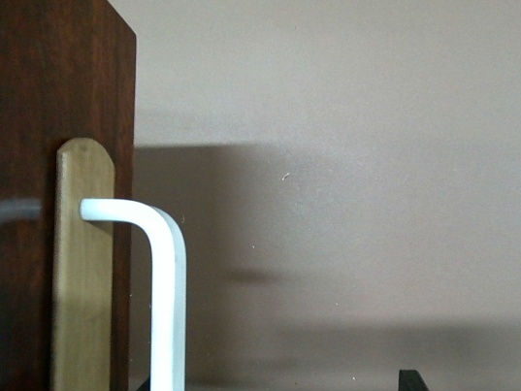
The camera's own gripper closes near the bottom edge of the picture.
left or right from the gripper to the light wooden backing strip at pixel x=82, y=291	Left
